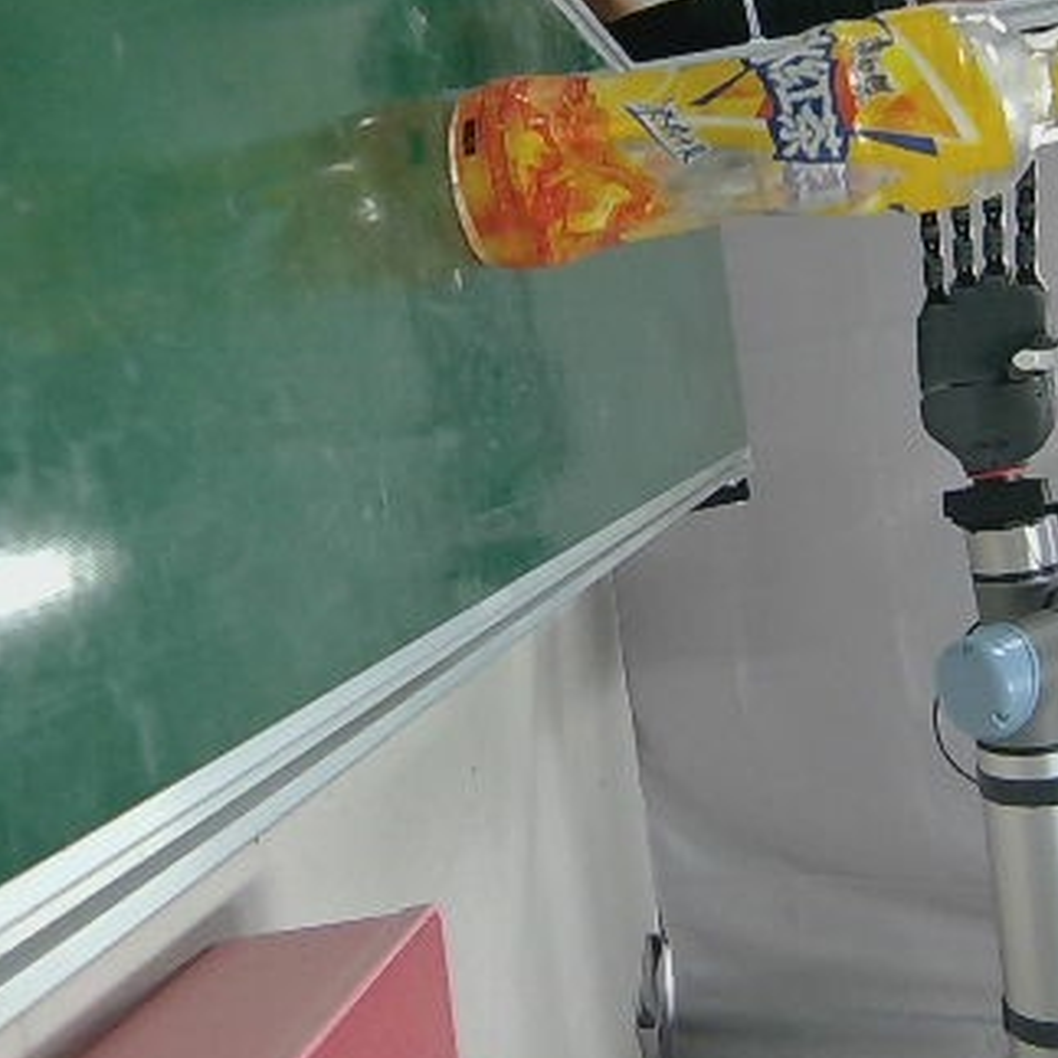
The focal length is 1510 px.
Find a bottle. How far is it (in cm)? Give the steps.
Pixel: (902, 109)
Edges: (778, 41), (803, 209)
Size in the image = √((803 − 778)² + (209 − 41)²) = 170 px
Physical size ≈ 5.8 cm
Distance = focal length × physical size ÷ size in the image = 1510 × 5.8 ÷ 170 = 51.5 cm
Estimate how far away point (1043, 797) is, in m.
1.099
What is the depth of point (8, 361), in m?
0.233
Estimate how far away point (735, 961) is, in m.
1.618
